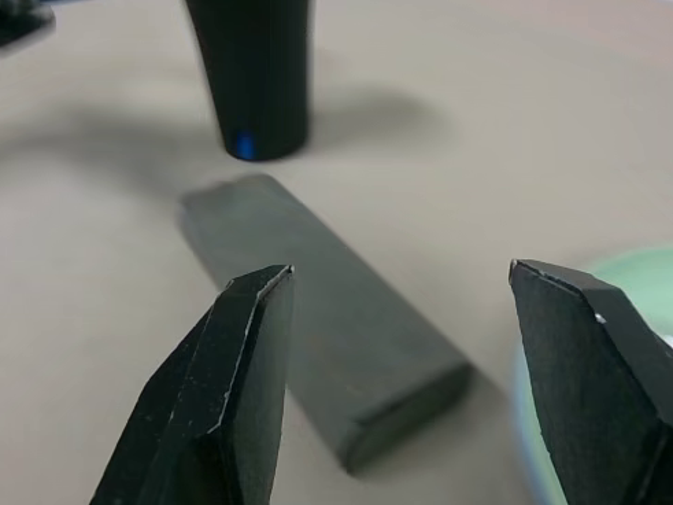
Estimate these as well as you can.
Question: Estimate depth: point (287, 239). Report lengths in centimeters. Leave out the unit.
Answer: 23.5

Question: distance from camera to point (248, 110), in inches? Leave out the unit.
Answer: 11.9

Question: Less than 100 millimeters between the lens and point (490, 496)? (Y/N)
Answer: N

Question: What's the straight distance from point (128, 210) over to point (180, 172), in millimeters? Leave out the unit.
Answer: 44

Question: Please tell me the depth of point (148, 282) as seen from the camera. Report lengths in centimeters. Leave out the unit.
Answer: 25.7

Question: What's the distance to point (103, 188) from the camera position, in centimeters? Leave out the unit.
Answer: 31.3

